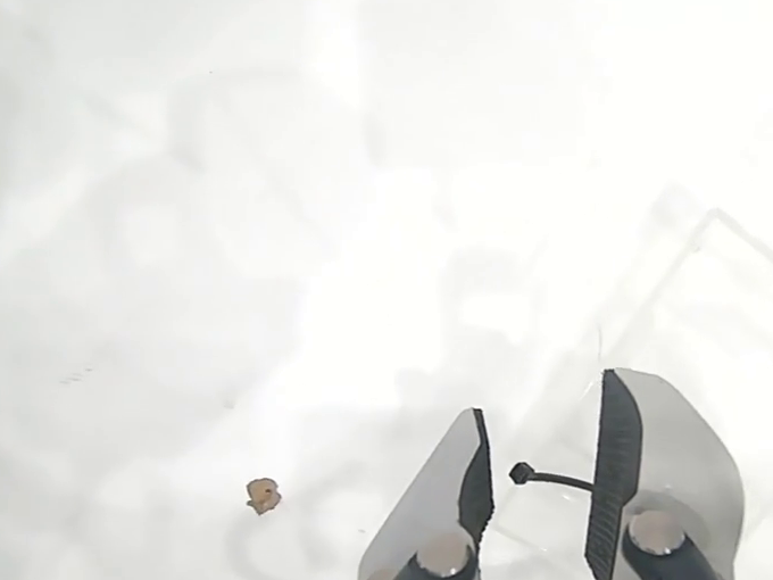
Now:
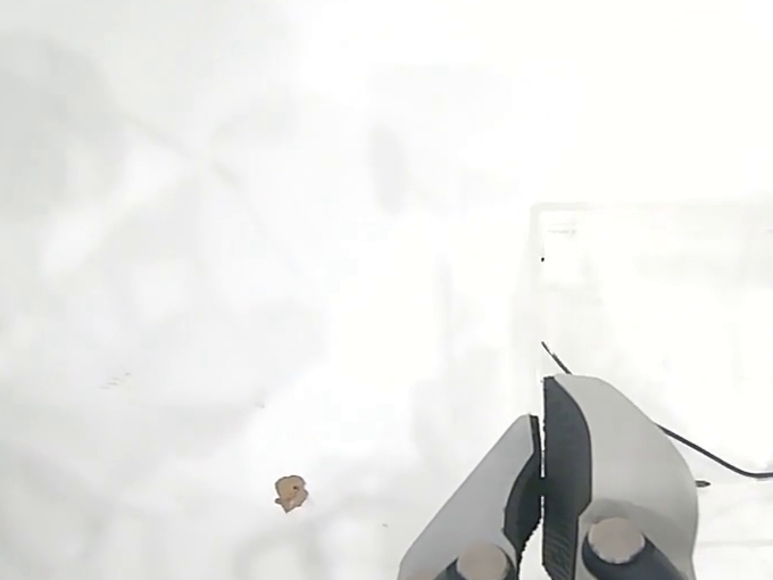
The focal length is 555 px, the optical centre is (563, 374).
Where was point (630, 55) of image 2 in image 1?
[634, 33]
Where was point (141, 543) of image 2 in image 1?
[113, 538]
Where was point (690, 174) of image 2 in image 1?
[696, 169]
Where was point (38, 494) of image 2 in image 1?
[7, 487]
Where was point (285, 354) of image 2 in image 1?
[256, 352]
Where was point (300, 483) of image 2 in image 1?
[273, 487]
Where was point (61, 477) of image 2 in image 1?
[30, 470]
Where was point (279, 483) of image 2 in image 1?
[250, 486]
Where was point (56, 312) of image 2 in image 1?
[15, 301]
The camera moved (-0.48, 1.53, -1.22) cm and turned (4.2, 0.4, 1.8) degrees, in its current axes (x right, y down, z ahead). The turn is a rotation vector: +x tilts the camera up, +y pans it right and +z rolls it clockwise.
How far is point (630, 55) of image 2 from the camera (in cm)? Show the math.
In image 1: (634, 33)
Lens distortion: too large to triangulate
Depth ≈ 16.6 cm
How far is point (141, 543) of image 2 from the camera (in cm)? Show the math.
In image 1: (113, 538)
Lens distortion: too large to triangulate
Depth ≈ 19.5 cm
